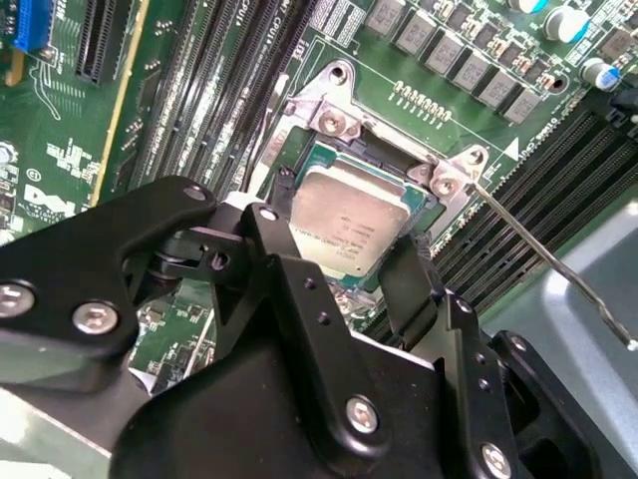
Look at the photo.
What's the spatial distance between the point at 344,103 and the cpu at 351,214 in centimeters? Approximately 3.9 cm
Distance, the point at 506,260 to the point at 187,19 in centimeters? Approximately 14.6 cm
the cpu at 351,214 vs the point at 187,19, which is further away The cpu at 351,214
